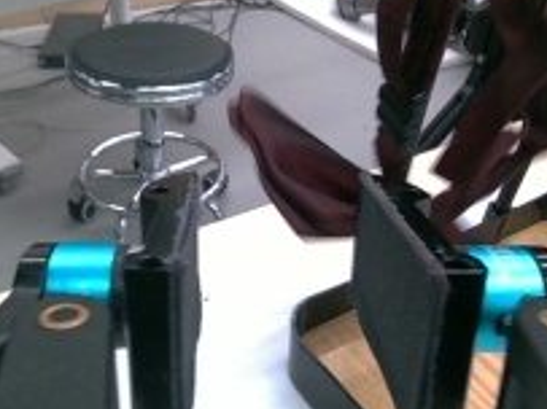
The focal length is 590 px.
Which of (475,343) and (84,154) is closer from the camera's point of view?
(475,343)

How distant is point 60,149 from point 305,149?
1.526 metres

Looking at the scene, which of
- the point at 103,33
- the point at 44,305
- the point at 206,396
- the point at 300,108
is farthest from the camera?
the point at 300,108

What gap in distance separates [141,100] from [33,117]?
0.868 metres

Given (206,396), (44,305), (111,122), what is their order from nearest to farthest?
(44,305), (206,396), (111,122)

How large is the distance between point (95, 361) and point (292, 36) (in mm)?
2413

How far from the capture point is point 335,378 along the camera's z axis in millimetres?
221

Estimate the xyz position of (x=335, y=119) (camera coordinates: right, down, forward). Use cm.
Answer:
(18.8, -26.5, 184.0)

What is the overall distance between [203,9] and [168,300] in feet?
8.611

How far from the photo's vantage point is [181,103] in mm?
1013

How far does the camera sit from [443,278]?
0.076m

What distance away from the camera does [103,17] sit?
229.2cm

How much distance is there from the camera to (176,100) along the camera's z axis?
39.48 inches

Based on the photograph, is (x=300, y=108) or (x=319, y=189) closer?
(x=319, y=189)

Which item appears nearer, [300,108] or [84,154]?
[84,154]

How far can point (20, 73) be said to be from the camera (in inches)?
75.72

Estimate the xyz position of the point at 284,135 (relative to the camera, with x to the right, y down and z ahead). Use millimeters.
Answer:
(3, -20, 167)

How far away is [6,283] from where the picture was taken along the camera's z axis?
115.5 centimetres

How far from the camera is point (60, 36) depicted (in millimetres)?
2103

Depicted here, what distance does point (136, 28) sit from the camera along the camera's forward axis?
3.799 ft

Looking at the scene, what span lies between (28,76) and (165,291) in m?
2.046

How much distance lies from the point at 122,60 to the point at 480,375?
0.912 meters

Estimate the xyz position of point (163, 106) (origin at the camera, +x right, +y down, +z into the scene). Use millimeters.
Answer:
(-192, -170, 997)
